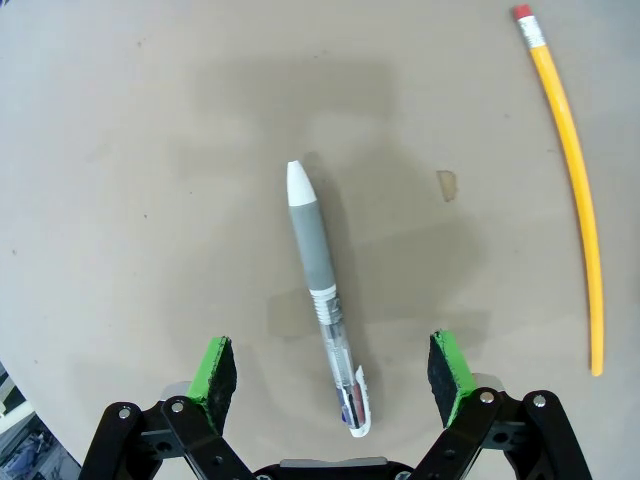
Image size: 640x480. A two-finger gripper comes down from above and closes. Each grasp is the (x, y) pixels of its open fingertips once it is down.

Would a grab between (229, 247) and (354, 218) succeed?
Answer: No

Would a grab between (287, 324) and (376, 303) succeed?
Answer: Yes

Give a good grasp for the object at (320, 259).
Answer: [[297, 326], [369, 317]]

